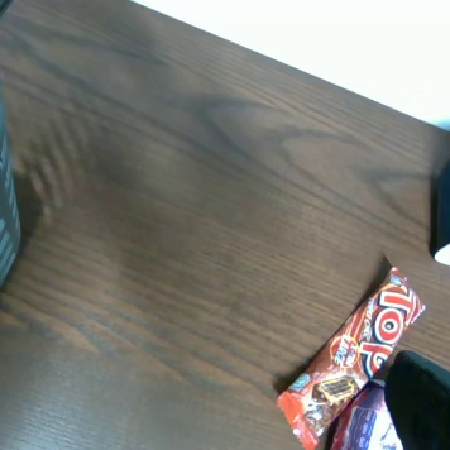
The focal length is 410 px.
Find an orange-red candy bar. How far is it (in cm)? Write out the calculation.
Position in the image: (354, 354)
Opposite edges: (292, 428), (407, 285)
Apparent size = √((407 - 292)² + (428 - 285)²) = 184 px
True size ≈ 16.3 cm
Distance from the camera = focal length × true size / apparent size = 410 × 16.3 / 184 = 36.3 cm
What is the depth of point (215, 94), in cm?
42.1
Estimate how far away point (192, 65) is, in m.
0.43
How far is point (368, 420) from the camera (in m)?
0.31
